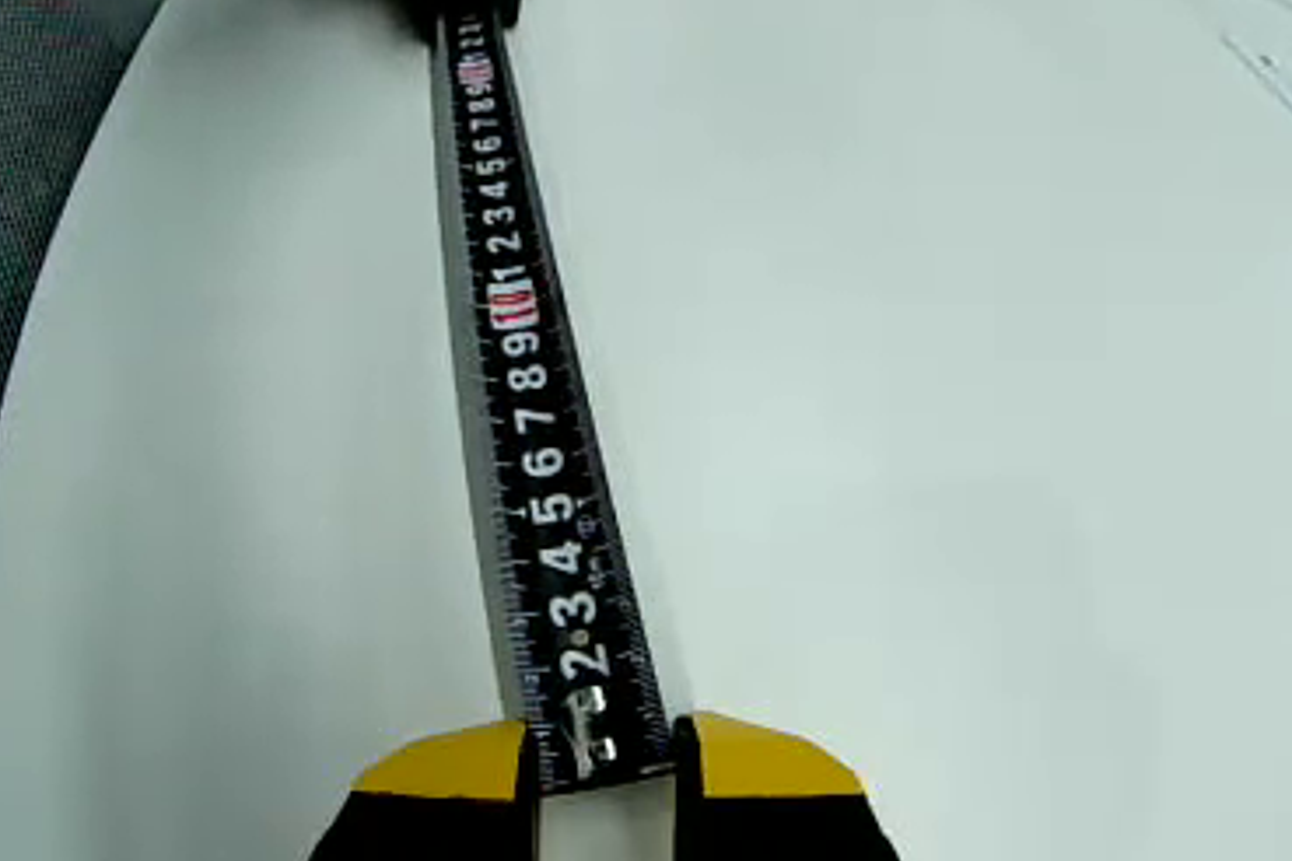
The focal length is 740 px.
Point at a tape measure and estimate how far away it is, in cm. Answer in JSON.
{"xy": [551, 551], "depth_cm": 13.6}
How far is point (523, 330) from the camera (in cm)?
16.5
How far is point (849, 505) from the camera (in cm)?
14.2
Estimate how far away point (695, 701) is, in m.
0.12
